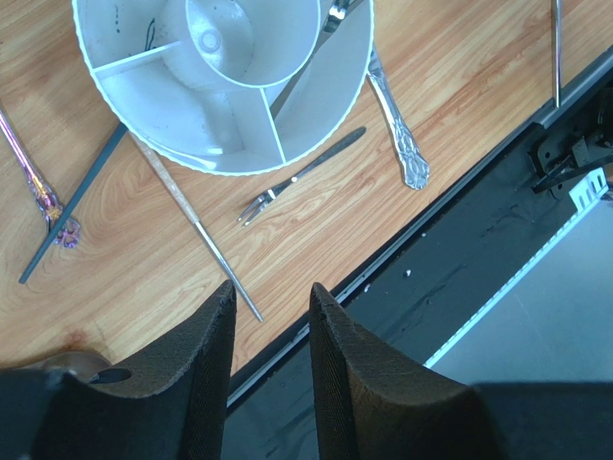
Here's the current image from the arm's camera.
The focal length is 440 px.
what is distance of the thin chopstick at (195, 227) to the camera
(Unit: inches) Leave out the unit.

12.8

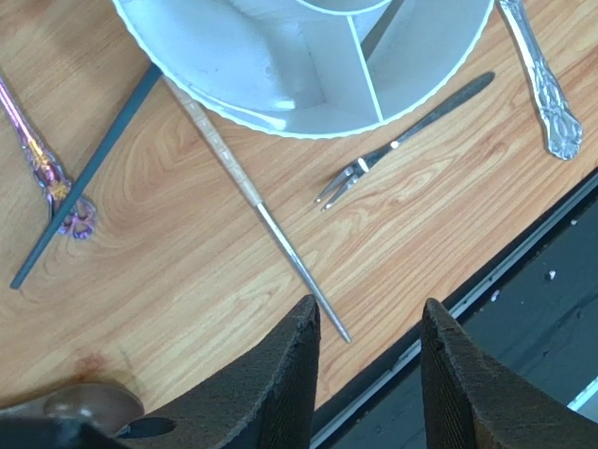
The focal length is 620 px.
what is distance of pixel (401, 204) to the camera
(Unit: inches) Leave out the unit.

14.0

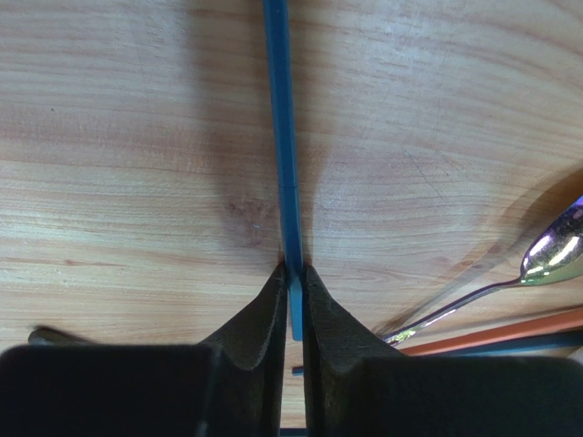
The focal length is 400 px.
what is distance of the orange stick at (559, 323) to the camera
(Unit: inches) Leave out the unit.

7.3

